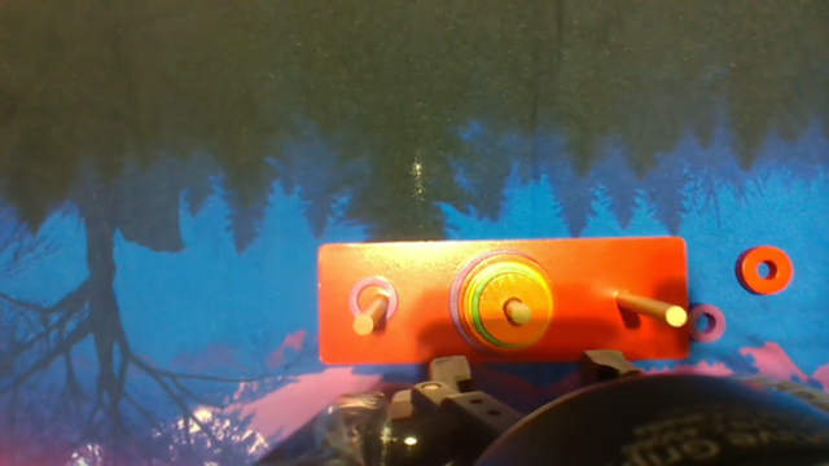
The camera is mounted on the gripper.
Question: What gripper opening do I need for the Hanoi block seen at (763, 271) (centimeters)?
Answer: It measures about 2.8 centimeters.

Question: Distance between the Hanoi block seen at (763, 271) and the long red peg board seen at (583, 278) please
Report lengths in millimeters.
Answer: Roughly 93 millimeters.

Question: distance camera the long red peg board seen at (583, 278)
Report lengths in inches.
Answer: Looks like 11.3 inches.

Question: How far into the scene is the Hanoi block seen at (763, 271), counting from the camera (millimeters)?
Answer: Estimated at 296 millimeters.

